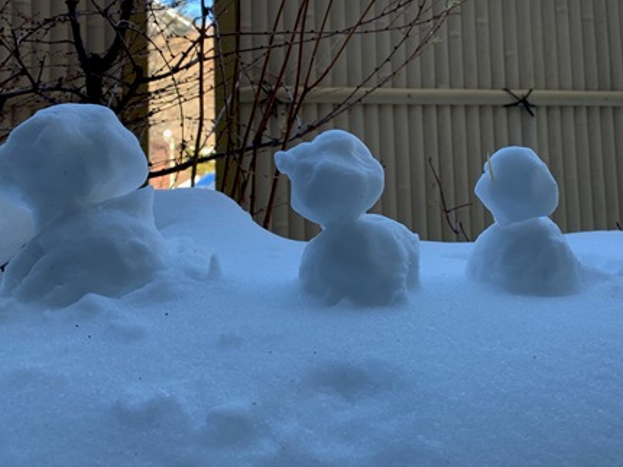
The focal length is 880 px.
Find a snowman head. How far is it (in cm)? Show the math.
Position in the image: (331, 178)
Edges: (275, 164), (383, 188)
Span in pixels = √((383 − 275)² + (188 − 164)²) = 111 px
Actual span ≈ 12.0 cm
Distance = focal length × actual span ÷ span in pixels = 880 × 12.0 ÷ 111 = 95.1 cm
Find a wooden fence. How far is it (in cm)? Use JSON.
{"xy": [509, 51], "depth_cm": 288.9}
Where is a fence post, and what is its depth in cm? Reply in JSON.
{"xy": [226, 25], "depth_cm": 255.4}
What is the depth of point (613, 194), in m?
2.899
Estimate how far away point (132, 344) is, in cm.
85.9
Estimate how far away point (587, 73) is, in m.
2.955
